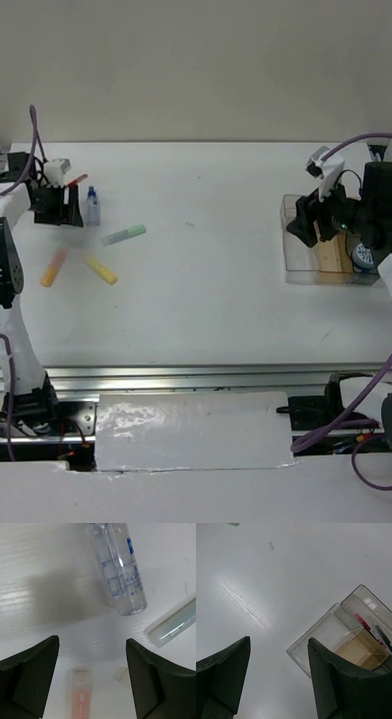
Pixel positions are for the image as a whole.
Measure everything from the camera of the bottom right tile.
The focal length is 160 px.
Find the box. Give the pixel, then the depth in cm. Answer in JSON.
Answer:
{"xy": [329, 631], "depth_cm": 41.5}

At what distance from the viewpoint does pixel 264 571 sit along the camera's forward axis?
43.2 cm

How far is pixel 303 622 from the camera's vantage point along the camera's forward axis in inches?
16.37

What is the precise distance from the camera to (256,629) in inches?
15.97

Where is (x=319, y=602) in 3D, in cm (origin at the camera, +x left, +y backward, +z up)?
(-6.7, -42.7, 4.8)

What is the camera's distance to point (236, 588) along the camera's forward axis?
419 mm

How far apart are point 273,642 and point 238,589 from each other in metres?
0.170

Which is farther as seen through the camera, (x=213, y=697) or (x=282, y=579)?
(x=282, y=579)

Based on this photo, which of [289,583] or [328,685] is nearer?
[328,685]

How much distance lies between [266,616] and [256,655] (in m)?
0.101

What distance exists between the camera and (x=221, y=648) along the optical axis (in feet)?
1.286

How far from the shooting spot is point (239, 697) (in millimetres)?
116

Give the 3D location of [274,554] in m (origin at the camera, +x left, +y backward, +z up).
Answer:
(0.055, -0.442, 0.185)

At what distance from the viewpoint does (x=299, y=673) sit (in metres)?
0.395

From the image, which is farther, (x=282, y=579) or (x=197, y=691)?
(x=282, y=579)

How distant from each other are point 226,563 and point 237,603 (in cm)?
12.1

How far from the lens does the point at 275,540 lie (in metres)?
0.449

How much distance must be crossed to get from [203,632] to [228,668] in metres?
0.358
